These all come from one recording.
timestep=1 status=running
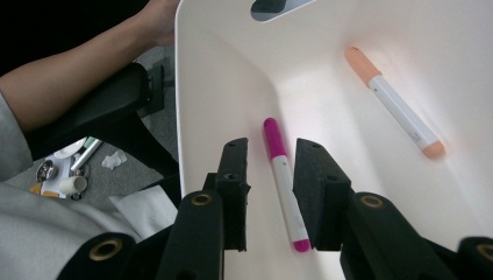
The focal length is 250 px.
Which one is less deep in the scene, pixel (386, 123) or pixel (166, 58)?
Pixel (386, 123), it seems.
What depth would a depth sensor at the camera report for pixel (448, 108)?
About 8.2 inches from the camera.
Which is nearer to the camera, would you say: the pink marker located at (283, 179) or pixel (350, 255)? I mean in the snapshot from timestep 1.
Pixel (350, 255) is nearer.
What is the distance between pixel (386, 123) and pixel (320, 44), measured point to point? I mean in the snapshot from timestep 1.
I get 4.0 inches.
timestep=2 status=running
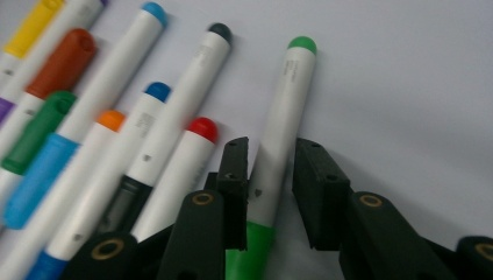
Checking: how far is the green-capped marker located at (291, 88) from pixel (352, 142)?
About 1.5 inches.
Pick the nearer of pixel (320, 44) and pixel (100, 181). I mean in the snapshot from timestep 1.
Looks like pixel (320, 44).
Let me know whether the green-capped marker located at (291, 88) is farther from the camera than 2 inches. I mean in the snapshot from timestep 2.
Yes.
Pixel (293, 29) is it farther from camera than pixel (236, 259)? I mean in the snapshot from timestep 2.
Yes.
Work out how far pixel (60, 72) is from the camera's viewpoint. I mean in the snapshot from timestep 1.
Close to 13.8 inches.
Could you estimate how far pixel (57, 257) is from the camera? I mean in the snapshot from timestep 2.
It's about 4.3 inches away.
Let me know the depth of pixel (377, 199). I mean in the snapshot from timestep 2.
About 2.7 inches.
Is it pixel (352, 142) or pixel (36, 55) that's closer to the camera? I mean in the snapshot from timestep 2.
pixel (352, 142)
